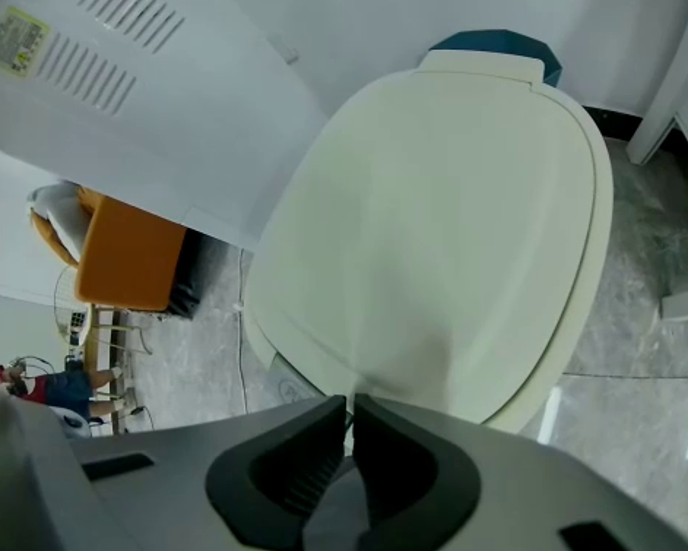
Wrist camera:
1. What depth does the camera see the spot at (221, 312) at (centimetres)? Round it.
Around 88 cm.
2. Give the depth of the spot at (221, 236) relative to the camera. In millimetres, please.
Around 364 mm.
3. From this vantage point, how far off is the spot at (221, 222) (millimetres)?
Around 347 mm.
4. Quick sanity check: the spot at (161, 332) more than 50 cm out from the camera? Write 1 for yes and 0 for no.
1
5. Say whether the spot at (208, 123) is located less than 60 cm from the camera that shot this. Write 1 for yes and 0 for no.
1
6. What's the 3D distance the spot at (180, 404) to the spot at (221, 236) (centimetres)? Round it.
Around 119 cm.
